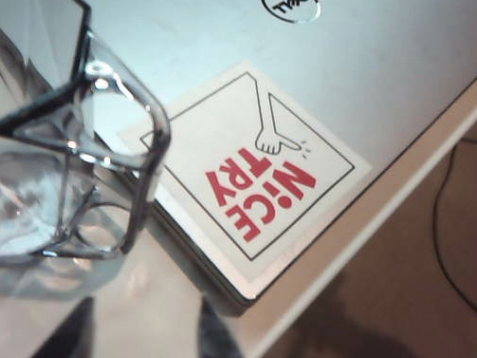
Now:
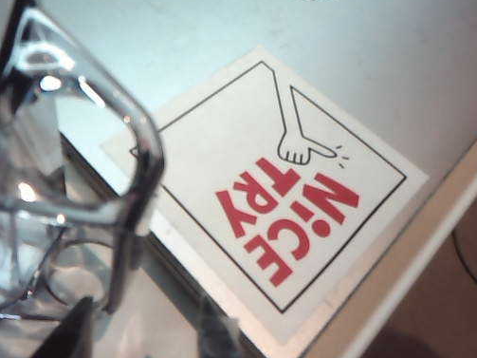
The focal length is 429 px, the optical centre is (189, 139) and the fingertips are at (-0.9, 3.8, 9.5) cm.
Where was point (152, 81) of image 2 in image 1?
[159, 84]
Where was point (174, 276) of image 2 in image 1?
[171, 234]
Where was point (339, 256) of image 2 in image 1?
[296, 223]
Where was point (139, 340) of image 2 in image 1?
[143, 281]
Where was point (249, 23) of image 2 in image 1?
[238, 40]
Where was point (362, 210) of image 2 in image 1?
[317, 190]
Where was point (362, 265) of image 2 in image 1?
[314, 230]
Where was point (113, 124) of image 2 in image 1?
[129, 118]
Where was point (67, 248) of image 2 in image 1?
[91, 210]
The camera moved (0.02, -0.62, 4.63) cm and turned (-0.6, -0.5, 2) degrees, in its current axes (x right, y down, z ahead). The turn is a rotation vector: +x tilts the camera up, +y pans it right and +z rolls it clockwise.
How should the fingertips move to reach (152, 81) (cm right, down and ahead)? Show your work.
Same point in image 1: (159, 84)
Lens distortion: small
With the camera's turn undone = (159, 84) rotated by (0.6, 0.5, -2) degrees = (161, 80)
Parallax in x = 161 - 152 = 9 px, too small to triangulate
Depth ≈ 18.3 cm
Right of the camera = (x - centre x) * depth / focal length = (152 - 189) * 18.3 / 429 = -1.6 cm
Down from the camera = (y - centre y) * depth / focal length = (81 - 139) * 18.3 / 429 = -2.5 cm
From the fingertips = (right, down, depth) - fingertips = (-1.6, -2.5, 18.3) - (-0.9, 3.8, 9.5) = (-0.7, -6.3, 8.8) cm
Between the fingers? no
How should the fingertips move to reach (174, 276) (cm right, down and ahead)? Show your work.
Same point in image 1: (171, 234)
Lens distortion: small
With the camera's turn undone = (171, 234) rotated by (0.6, 0.5, -2) degrees = (178, 230)
Parallax in y = 230 - 276 = -46 px
Pixels from centre = 230 - 139 = 91 px
Depth = (focal length * move down - pixels from centre * move ahead) / parallax = (429 * (-0.62) - 91 * 4.63) / (-46) = (-265.98 - 421.33) / (-46) = -687.31 / (-46) = 14.9 cm
Right of the camera = (x - centre x) * depth / focal length = (174 - 189) * 14.9 / 429 = -0.5 cm
Down from the camera = (y - centre y) * depth / focal length = (276 - 139) * 14.9 / 429 = 4.8 cm
From the fingertips = (right, down, depth) - fingertips = (-0.5, 4.8, 14.9) - (-0.9, 3.8, 9.5) = (0.4, 1.0, 5.4) cm
Between the fingers? no
